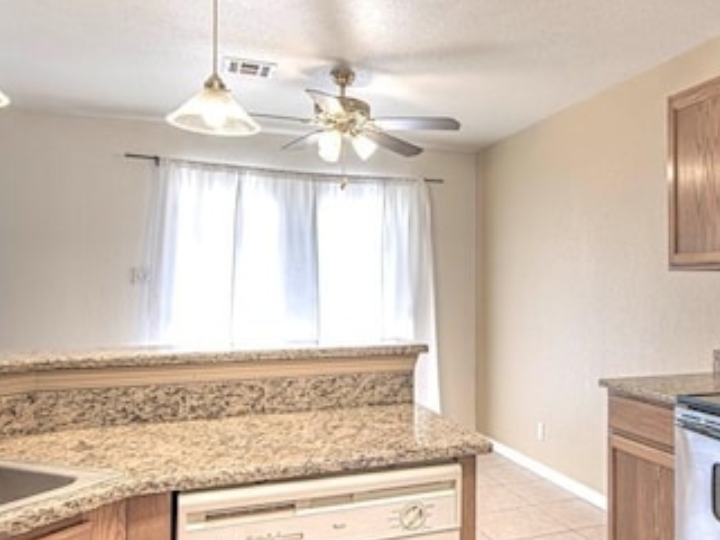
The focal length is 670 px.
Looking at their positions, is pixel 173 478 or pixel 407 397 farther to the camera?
pixel 407 397

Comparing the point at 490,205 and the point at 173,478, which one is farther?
the point at 490,205

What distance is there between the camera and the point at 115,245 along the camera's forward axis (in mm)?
5112

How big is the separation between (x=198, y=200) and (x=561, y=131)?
2605 millimetres

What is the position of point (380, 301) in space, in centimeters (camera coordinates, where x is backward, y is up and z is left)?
(-539, -26, -19)

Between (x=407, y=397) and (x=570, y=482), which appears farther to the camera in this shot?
(x=570, y=482)

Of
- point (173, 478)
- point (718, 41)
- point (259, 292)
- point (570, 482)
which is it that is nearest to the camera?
point (173, 478)

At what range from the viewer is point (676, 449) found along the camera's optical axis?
214 centimetres

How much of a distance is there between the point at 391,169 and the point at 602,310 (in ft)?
7.51

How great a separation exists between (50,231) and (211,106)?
10.8 feet

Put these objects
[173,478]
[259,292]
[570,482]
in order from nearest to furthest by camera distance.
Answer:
[173,478]
[570,482]
[259,292]

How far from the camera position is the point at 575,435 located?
416 centimetres

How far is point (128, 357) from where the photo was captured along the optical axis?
2.06 m

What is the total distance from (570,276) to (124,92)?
2.98 m

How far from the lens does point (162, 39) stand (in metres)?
3.63

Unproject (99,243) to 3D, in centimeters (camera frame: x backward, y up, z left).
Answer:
(-509, 16, 171)

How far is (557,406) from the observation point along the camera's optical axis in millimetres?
4408

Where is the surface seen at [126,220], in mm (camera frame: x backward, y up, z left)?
(-5136, 316, 1552)

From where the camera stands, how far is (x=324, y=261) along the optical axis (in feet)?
17.6

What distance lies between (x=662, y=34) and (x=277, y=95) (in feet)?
7.68

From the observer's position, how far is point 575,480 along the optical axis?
4.12m

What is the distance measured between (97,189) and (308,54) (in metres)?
2.15

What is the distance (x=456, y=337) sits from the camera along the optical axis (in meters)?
5.67
